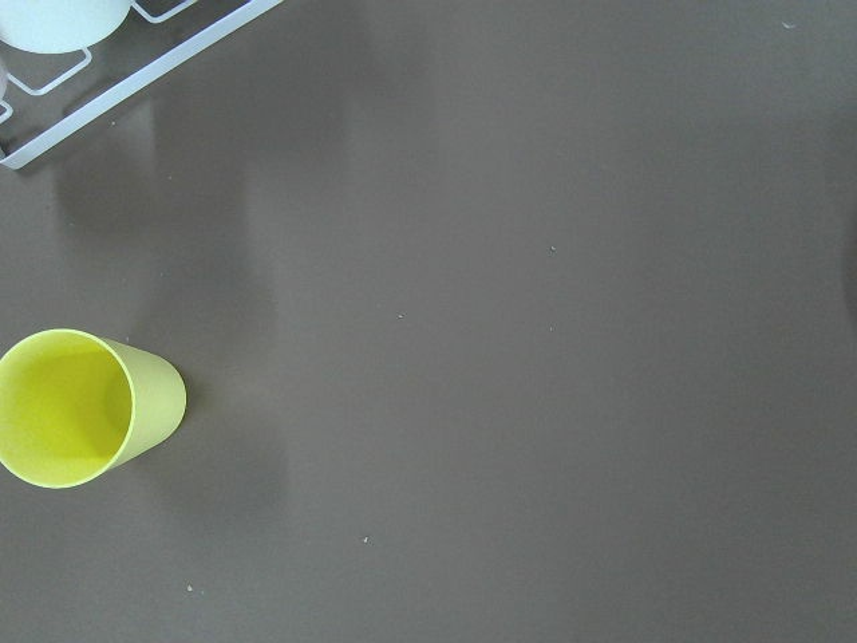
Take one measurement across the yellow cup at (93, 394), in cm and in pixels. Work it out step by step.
Real span: about 7.3 cm
Edges: (93, 335), (93, 477)
Apparent span = 477 - 335 = 142 px
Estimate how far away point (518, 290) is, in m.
0.373
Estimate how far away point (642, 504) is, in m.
0.362
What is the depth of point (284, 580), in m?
0.366
